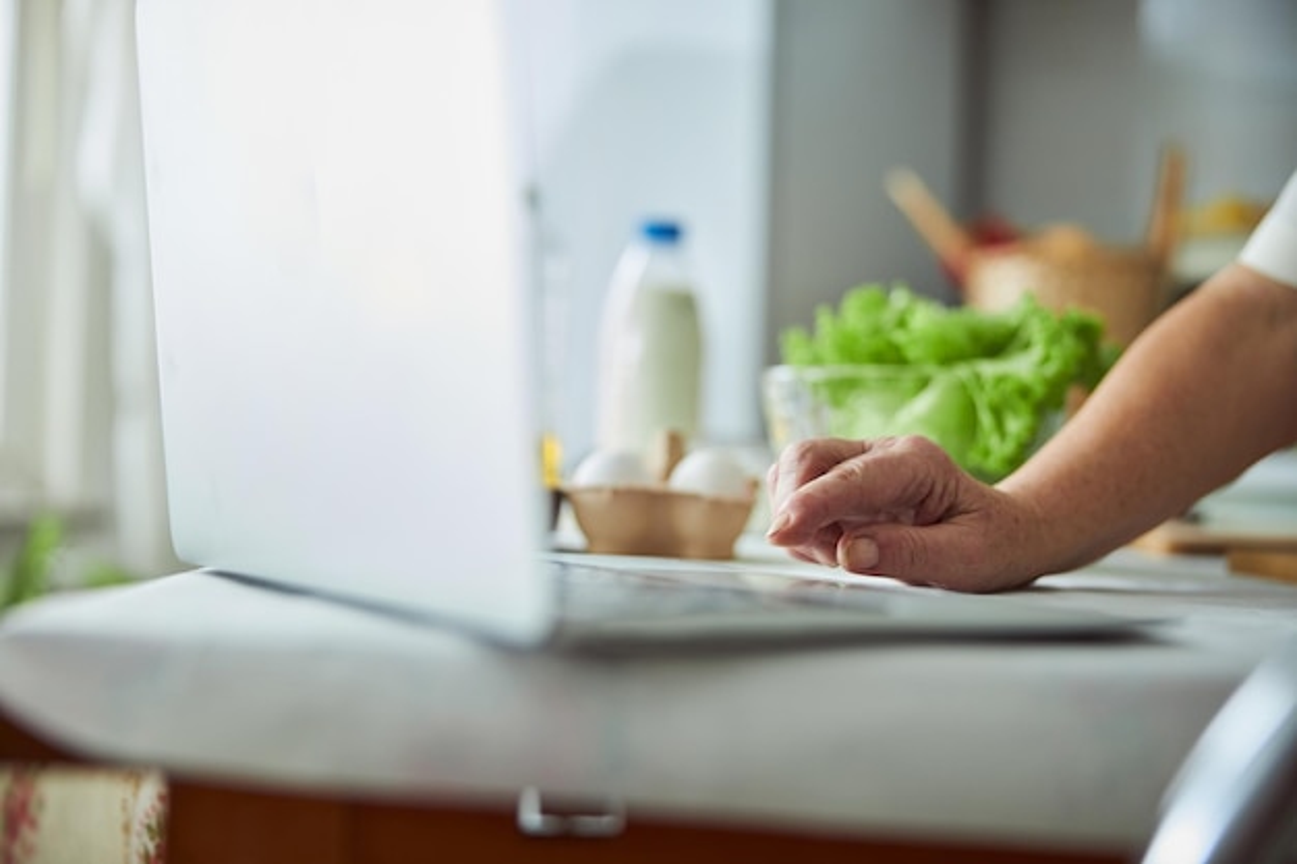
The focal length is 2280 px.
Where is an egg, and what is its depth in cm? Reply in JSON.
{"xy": [612, 471], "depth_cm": 139.1}
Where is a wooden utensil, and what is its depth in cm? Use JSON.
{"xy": [1167, 206], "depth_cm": 251.3}
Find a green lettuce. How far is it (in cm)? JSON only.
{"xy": [947, 371], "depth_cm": 145.7}
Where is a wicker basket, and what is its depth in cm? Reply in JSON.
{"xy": [1072, 280], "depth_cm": 233.9}
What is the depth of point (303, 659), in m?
0.90
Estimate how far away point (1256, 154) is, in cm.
282.7
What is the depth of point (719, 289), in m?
2.91
